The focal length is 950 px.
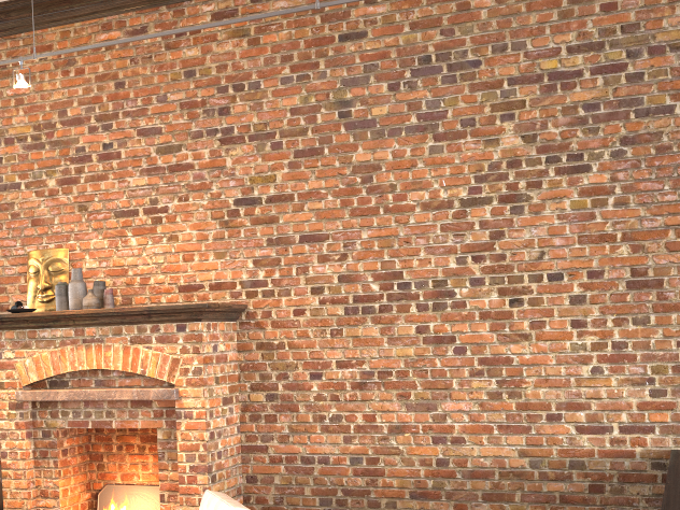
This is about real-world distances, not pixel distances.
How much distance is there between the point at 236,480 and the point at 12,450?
69.5 inches

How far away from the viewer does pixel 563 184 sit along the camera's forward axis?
20.9ft

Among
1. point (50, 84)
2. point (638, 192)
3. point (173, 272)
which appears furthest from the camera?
point (50, 84)

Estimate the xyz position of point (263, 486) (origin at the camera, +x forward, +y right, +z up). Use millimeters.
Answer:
(6958, -572, -1724)

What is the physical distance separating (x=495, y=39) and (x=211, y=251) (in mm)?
2508

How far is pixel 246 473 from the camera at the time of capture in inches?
276

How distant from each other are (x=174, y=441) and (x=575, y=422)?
9.14 ft

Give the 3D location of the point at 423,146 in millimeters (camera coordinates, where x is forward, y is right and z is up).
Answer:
(6722, 567, 730)

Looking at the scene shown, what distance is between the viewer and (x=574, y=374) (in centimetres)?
626

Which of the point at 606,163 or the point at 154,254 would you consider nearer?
the point at 606,163

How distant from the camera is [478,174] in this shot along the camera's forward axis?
21.6ft

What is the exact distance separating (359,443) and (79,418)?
2138mm

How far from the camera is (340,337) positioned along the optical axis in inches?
269

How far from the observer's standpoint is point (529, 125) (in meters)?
6.48

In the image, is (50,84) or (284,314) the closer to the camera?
(284,314)

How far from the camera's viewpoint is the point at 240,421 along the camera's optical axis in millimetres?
7059

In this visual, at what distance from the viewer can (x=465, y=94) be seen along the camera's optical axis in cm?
664

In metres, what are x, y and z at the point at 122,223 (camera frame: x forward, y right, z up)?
(7.51, -1.71, 0.25)

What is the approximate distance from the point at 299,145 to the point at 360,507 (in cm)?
264

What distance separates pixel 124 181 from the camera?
753 centimetres

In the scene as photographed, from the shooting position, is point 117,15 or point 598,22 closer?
point 598,22

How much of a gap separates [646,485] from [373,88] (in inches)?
127

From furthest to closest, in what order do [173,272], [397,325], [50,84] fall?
[50,84], [173,272], [397,325]
